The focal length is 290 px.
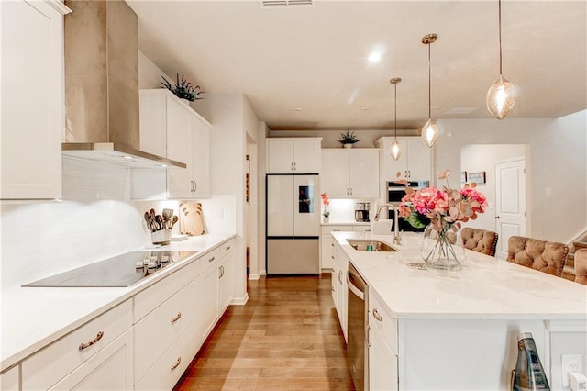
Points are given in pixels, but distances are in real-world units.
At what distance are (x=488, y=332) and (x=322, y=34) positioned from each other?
7.51ft

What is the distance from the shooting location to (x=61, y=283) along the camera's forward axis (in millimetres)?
1516

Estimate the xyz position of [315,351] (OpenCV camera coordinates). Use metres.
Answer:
(0.19, 1.38, 2.54)

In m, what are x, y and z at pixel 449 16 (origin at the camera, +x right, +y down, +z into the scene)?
(1.17, -1.34, 2.14)

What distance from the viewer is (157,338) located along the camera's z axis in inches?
67.4

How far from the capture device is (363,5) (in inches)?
79.1

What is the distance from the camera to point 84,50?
1.71 meters

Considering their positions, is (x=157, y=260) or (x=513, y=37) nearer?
(x=157, y=260)

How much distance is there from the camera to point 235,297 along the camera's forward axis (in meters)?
3.68

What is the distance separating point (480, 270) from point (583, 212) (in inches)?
205

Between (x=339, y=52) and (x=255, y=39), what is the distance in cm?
79

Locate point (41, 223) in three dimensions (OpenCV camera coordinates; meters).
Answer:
(-1.43, 0.16, 1.63)

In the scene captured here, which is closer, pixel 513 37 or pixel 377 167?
pixel 513 37

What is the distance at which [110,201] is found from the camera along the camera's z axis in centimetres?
224

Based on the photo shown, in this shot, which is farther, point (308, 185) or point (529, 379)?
point (308, 185)

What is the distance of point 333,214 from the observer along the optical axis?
5.73 m

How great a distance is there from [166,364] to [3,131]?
154cm

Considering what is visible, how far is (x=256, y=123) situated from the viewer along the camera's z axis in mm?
4805

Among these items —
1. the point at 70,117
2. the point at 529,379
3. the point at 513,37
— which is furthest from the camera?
the point at 513,37

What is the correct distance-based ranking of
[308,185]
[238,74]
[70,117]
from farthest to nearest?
[308,185] → [238,74] → [70,117]

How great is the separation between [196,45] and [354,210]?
13.5 feet

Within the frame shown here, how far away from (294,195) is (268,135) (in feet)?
4.66

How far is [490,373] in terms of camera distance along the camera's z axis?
47.4 inches
